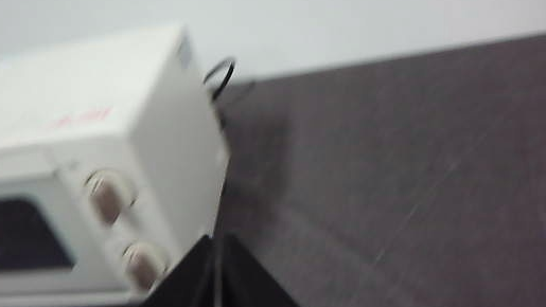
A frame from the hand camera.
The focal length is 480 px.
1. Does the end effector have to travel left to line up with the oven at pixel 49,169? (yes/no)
yes
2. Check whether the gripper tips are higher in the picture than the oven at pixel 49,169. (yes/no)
no
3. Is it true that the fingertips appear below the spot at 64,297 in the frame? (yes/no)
no
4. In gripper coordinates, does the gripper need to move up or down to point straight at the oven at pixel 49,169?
down
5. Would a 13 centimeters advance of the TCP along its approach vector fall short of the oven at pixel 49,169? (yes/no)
yes
